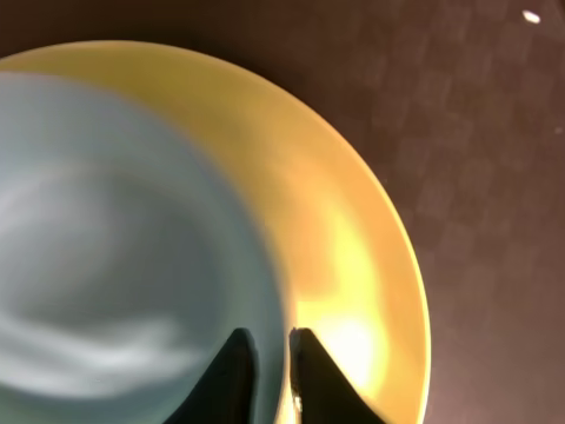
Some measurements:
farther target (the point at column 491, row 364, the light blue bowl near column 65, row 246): the point at column 491, row 364
